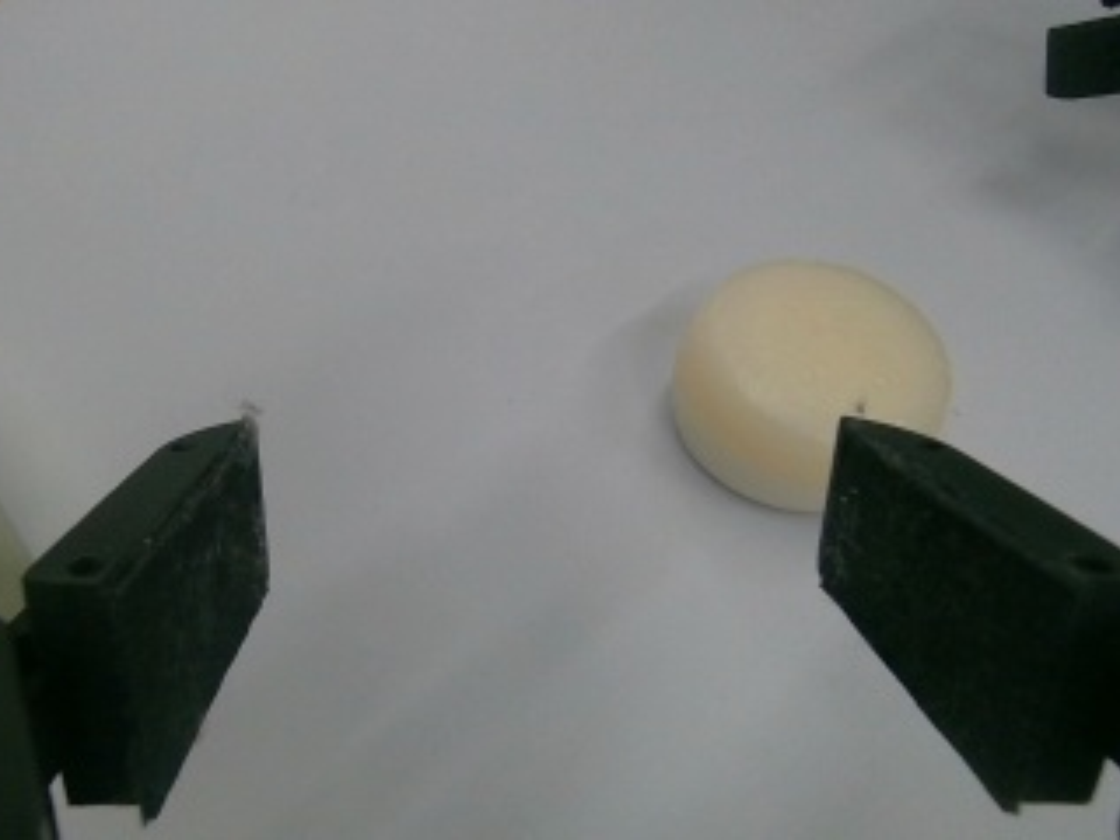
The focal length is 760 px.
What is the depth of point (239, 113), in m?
0.293
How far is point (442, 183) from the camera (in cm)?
27.2
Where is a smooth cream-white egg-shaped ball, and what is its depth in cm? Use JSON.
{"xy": [806, 351], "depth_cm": 18.6}
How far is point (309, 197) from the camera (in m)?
0.266
